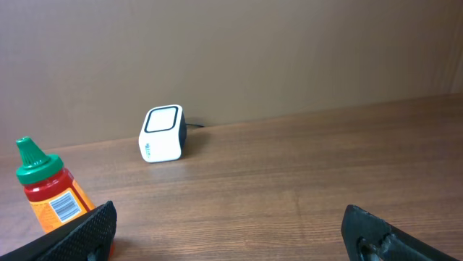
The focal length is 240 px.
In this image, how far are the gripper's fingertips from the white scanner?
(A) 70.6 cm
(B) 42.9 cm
(B) 42.9 cm
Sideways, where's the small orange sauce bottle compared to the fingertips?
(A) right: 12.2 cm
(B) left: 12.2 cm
(B) left: 12.2 cm
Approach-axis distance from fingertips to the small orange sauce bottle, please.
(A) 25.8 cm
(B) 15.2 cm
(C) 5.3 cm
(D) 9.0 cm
(C) 5.3 cm
